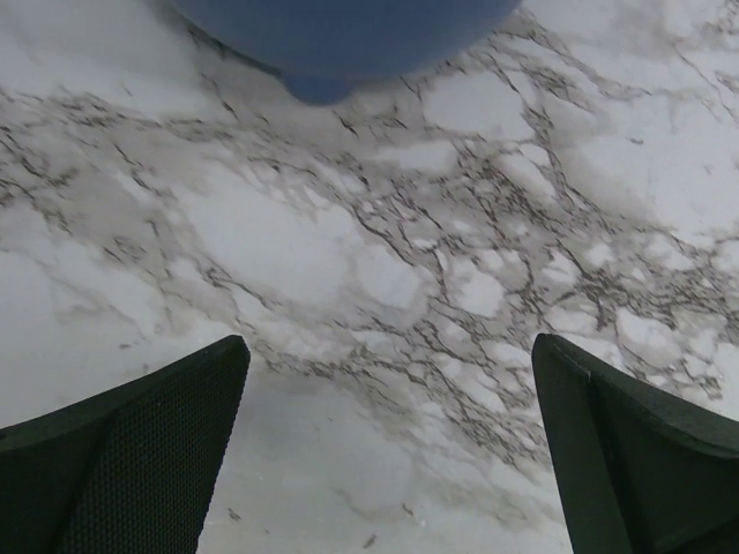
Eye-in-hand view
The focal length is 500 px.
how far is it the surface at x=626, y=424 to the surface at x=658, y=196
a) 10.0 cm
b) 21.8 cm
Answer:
b
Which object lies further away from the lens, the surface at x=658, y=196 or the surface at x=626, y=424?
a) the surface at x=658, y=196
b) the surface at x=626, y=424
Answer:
a
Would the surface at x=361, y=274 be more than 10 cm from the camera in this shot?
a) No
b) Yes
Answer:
b
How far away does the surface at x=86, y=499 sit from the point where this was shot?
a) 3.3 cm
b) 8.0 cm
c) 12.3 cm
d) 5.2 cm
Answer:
b
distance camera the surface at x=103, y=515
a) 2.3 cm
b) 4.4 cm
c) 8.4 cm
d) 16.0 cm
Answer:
c
